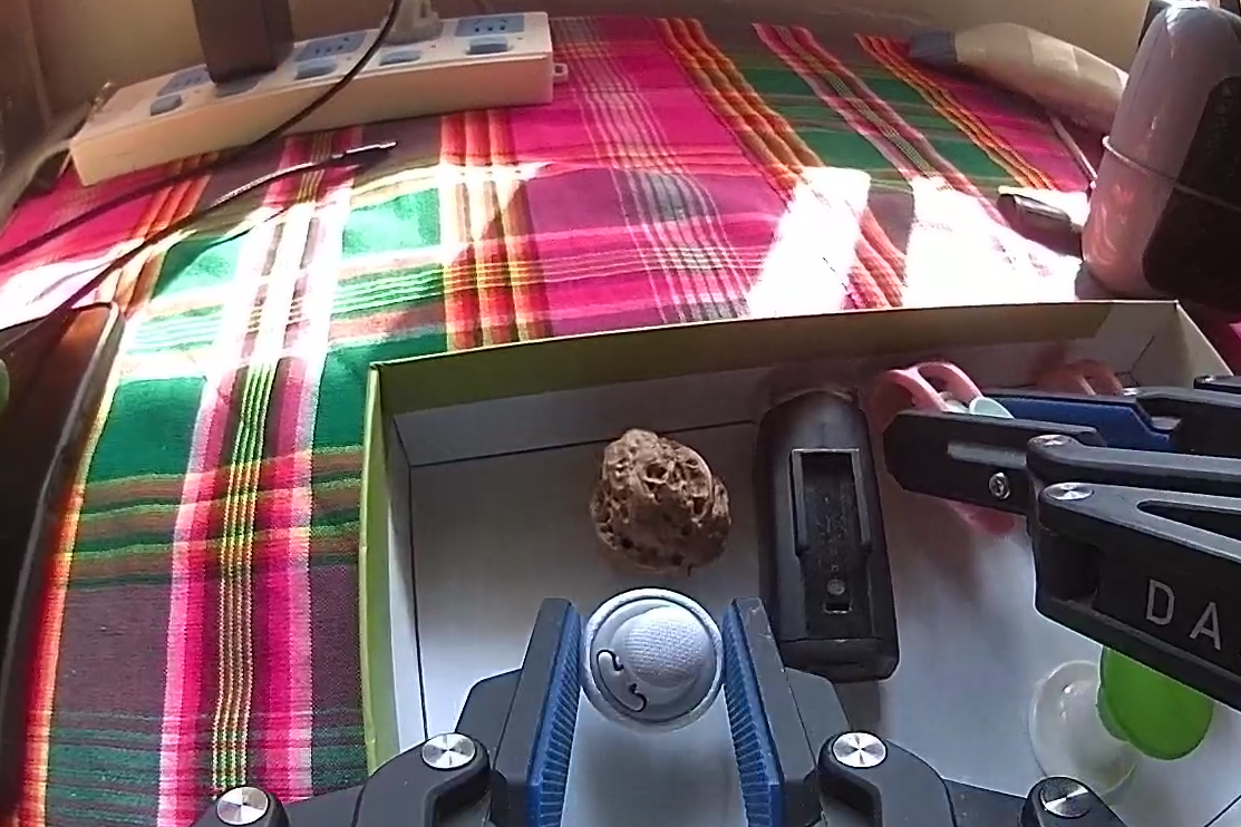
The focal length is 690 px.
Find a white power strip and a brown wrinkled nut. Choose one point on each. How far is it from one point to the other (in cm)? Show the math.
White power strip: pixel (345, 104), depth ≈ 26.0 cm
Brown wrinkled nut: pixel (659, 504), depth ≈ 12.6 cm
Offset in the image plane ≈ 21.5 cm
Depth offset = 26.0 - 12.6 = 13.4 cm
Distance = √(offset in the image plane² + depth offset²) = √(21.5² + 13.4²) = 25.3 cm
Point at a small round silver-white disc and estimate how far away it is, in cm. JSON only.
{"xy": [653, 660], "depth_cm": 10.7}
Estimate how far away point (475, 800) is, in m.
0.07
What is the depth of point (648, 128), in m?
0.28
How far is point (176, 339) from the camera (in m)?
0.18
